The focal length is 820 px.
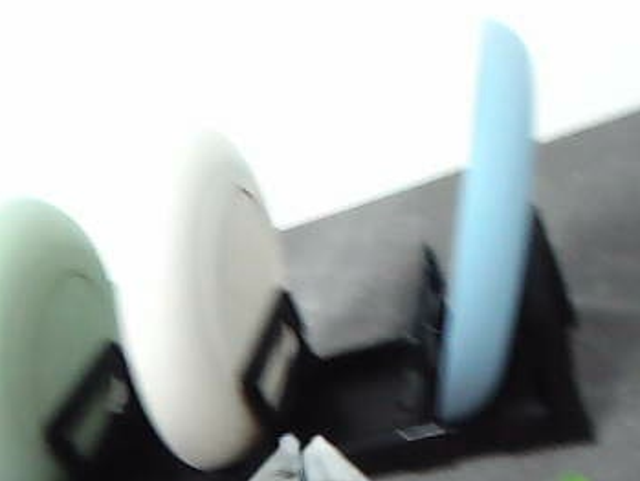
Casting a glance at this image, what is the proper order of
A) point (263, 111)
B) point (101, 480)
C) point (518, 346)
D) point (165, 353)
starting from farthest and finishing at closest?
point (263, 111)
point (101, 480)
point (518, 346)
point (165, 353)

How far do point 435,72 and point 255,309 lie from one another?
15.07 inches

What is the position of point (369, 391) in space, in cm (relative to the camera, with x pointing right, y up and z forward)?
(3.1, -9.4, 50.9)

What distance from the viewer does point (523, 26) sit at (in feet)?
2.405

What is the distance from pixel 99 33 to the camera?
0.809 m

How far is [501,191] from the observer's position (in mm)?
321

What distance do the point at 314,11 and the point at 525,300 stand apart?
45.4 centimetres

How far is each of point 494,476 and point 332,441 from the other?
0.341 ft

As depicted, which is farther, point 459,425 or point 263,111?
point 263,111

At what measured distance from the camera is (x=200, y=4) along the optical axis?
2.553 feet

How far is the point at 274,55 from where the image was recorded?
786 mm

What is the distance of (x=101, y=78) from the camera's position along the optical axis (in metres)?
0.828

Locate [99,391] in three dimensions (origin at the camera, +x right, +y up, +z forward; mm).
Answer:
(-144, -99, 533)

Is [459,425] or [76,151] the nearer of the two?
[459,425]

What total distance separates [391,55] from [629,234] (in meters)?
0.296

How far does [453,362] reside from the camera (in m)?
0.349

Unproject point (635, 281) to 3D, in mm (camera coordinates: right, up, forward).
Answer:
(192, -26, 509)

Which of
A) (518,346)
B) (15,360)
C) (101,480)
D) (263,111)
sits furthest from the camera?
(263,111)

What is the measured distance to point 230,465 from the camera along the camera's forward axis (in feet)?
1.509

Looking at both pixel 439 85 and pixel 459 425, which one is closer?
pixel 459 425

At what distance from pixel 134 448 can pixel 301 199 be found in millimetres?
363

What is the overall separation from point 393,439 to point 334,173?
0.430m

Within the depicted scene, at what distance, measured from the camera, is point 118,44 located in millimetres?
810
